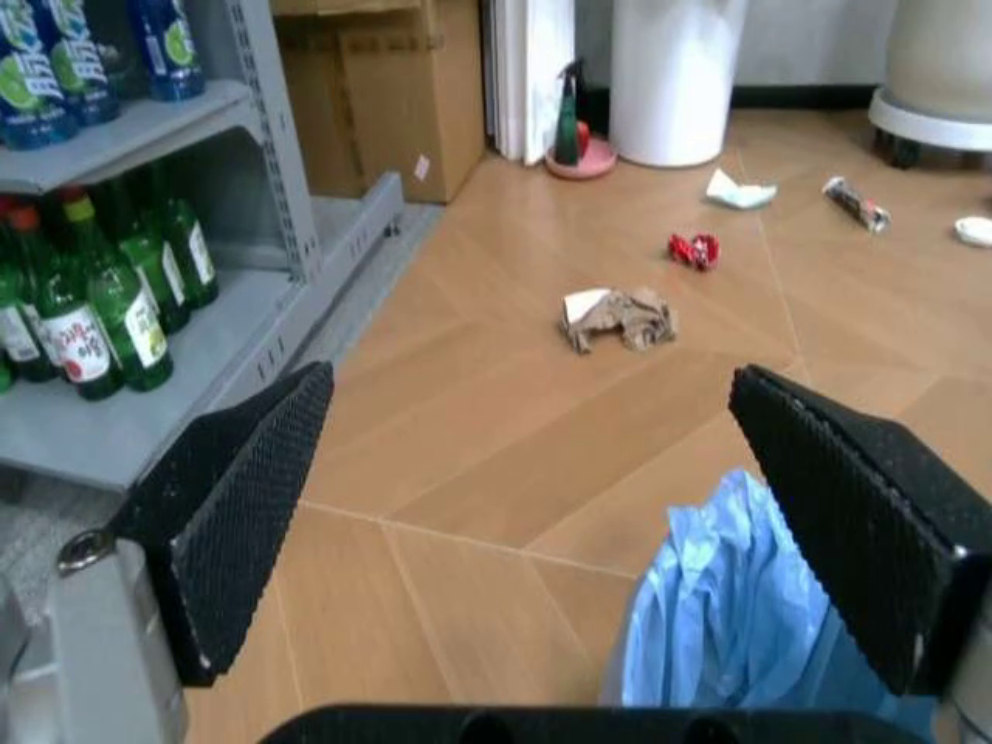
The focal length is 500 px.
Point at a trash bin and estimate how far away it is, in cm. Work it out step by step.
Pixel: (676, 47)
Endpoints: (612, 80), (732, 84)
Size in the image = √((732 − 612)² + (84 − 80)²) = 120 px
True size ≈ 32.4 cm
Distance = focal length × true size ÷ size in the image = 500 × 32.4 ÷ 120 = 135.0 cm
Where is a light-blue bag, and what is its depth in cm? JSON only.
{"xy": [732, 626], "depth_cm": 36.0}
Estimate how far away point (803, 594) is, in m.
0.321
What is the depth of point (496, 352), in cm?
90.9
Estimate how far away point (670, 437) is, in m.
0.735
